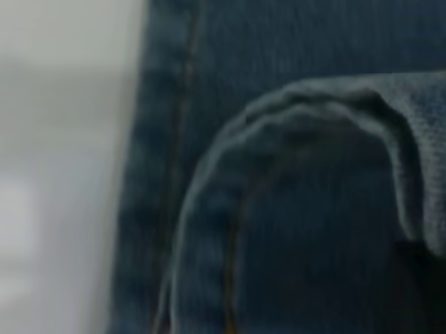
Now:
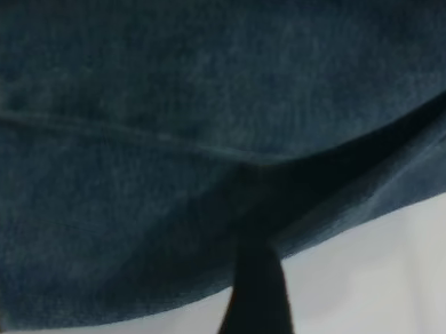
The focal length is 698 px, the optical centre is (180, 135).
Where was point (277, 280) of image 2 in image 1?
on the gripper
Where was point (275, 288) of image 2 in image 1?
on the gripper
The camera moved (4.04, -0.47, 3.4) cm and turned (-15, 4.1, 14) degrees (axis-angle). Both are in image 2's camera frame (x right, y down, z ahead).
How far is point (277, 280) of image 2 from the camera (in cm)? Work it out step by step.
Same point in image 1: it moves with the camera, so can't triangulate
Depth by eye ≈ 10.9 cm
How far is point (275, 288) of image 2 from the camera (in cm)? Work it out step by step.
Same point in image 1: it moves with the camera, so can't triangulate
Depth by eye ≈ 11.0 cm
